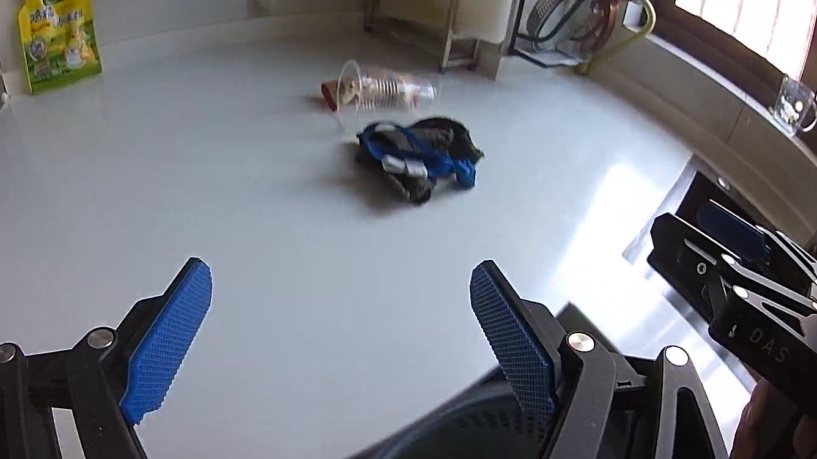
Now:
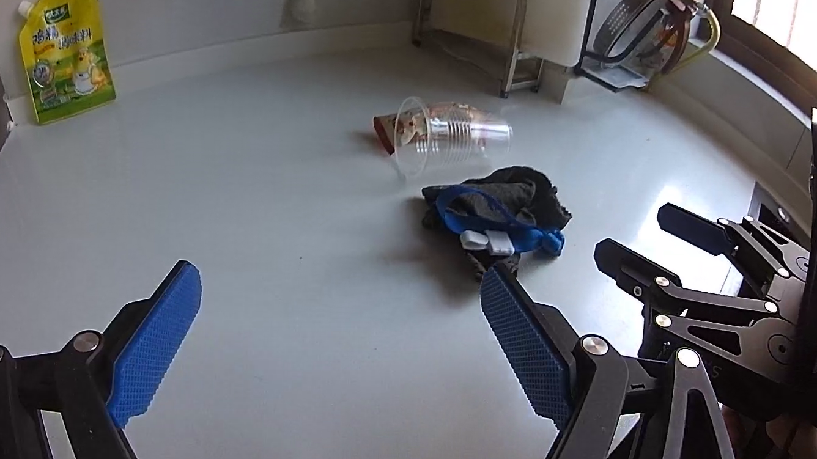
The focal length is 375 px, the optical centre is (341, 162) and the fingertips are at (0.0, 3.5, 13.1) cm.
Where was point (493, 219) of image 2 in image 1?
[411, 150]
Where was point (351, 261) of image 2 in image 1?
[294, 186]
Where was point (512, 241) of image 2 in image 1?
[427, 167]
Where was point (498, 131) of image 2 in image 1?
[424, 91]
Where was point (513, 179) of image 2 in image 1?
[433, 126]
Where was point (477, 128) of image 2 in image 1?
[408, 90]
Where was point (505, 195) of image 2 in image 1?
[425, 136]
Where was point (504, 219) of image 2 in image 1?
[420, 150]
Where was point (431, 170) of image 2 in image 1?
[366, 122]
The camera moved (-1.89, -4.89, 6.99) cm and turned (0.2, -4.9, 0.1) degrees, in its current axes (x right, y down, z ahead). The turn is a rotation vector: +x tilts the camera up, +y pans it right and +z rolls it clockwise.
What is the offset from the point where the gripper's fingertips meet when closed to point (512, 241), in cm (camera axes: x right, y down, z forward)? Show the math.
Same point in image 1: (427, 167)
Lens distortion: too large to triangulate
Depth by eye ≈ 23.3 cm
Right of the camera ≈ 11.7 cm
Down from the camera ≈ 5.4 cm
Offset = (right, down, depth) - fingertips = (11.7, 5.4, 23.3) - (0.0, 3.5, 13.1) = (11.7, 1.9, 10.2) cm
Between the fingers? no
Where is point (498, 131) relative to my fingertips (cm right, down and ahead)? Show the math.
Same point in image 1: (424, 91)
Lens distortion: too large to triangulate
Depth by eye ≈ 34.1 cm
Right of the camera ≈ 15.3 cm
Down from the camera ≈ -3.0 cm
Offset = (right, down, depth) - fingertips = (15.3, -3.0, 34.1) - (0.0, 3.5, 13.1) = (15.3, -6.5, 21.0) cm
Between the fingers? no
